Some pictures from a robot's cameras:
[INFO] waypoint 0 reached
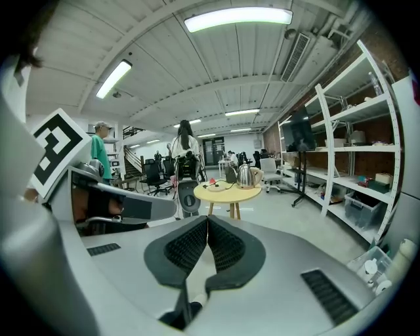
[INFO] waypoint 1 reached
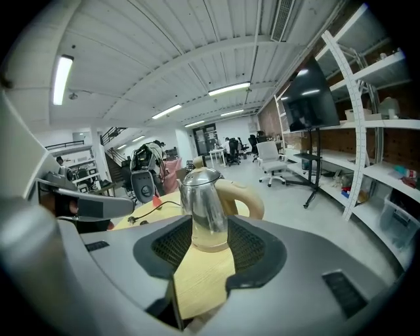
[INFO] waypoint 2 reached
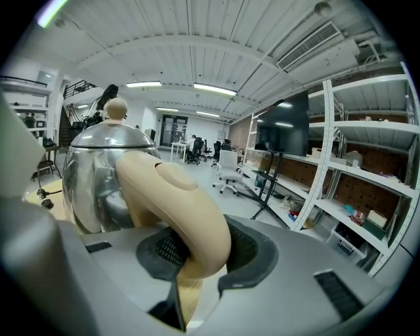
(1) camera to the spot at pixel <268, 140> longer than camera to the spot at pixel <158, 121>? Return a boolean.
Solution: false
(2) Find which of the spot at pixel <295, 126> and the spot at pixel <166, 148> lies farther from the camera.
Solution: the spot at pixel <166, 148>
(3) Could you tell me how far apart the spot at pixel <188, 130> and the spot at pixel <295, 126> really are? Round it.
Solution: 486 centimetres
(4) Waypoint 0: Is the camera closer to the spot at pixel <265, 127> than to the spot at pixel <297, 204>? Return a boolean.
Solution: false
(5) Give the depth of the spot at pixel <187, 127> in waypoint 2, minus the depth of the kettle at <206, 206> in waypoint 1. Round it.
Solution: 480 centimetres
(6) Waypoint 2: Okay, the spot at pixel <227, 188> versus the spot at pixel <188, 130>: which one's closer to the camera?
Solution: the spot at pixel <227, 188>
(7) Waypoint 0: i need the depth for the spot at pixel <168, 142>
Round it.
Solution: 513 centimetres
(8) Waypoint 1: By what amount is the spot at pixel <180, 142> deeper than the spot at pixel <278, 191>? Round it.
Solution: 350 centimetres
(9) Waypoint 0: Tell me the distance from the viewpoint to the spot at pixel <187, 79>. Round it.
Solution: 191 centimetres
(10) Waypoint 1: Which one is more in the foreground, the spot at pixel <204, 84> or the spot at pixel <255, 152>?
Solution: the spot at pixel <204, 84>
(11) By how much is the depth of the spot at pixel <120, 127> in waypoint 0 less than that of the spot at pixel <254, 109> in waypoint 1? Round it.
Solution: 188 centimetres
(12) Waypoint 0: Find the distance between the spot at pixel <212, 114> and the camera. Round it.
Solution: 405 centimetres
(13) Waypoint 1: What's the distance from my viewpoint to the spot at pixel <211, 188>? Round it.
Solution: 20 centimetres
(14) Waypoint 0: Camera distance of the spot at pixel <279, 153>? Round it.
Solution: 379 centimetres
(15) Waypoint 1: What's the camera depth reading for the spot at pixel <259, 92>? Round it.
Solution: 340 centimetres
